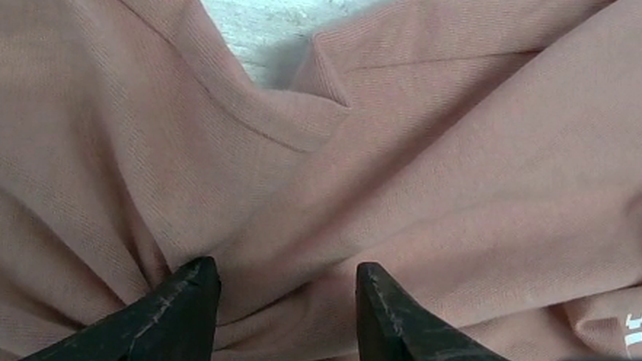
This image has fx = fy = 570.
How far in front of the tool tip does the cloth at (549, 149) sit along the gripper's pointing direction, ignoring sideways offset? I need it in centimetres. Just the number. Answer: 4.5
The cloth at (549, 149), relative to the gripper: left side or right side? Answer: right
